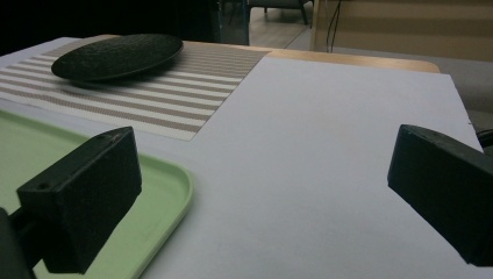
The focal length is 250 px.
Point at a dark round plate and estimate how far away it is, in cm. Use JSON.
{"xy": [120, 56], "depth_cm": 45.3}
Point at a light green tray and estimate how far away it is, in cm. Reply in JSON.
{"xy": [36, 142], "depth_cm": 27.0}
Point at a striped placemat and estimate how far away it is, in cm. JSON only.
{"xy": [165, 101], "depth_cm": 33.0}
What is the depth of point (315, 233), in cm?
17.2
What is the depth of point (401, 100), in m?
0.300
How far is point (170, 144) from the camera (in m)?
0.260
